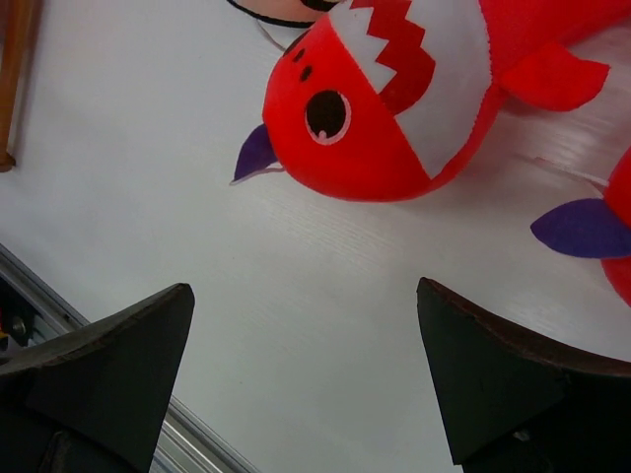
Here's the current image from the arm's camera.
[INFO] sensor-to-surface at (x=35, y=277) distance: 519 mm.
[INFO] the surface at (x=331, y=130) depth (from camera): 172 mm.
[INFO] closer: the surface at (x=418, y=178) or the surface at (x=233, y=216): The surface at (x=418, y=178).
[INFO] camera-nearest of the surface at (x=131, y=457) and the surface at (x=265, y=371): The surface at (x=131, y=457).
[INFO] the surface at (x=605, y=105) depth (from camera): 206 mm.
